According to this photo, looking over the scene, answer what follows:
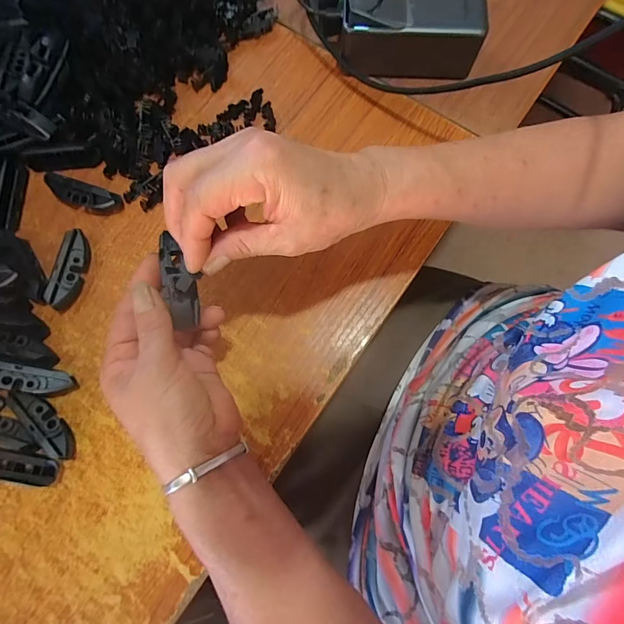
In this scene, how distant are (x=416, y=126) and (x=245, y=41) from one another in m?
0.203

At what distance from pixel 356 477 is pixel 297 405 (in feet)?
0.431

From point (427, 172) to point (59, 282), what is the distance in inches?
12.16

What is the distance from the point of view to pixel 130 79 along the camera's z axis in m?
0.383

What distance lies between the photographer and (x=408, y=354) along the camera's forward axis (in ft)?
1.453

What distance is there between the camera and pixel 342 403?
0.434m

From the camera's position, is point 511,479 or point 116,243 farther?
point 116,243

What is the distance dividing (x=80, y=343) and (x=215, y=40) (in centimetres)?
33.2

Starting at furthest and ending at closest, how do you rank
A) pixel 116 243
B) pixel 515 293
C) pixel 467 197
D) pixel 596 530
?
pixel 515 293 > pixel 116 243 > pixel 467 197 > pixel 596 530

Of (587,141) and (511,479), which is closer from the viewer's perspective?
(511,479)

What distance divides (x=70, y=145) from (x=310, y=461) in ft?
1.259

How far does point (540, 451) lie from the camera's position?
20.2cm

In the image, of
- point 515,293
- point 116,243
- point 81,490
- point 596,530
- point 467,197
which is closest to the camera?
point 596,530

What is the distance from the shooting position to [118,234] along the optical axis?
0.365 m

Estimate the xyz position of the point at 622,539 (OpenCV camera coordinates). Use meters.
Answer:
(0.123, 0.090, 0.155)

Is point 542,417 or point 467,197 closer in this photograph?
point 542,417

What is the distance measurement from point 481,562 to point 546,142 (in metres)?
0.257

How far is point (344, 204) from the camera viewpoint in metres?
0.227

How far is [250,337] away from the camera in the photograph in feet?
1.117

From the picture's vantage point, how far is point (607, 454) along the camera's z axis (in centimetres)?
18.4

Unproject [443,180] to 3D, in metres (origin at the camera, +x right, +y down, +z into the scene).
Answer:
(0.082, -0.083, 0.245)

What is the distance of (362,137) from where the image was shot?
1.250 ft

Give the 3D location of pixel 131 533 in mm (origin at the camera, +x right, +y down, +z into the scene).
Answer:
(-141, 174, 307)
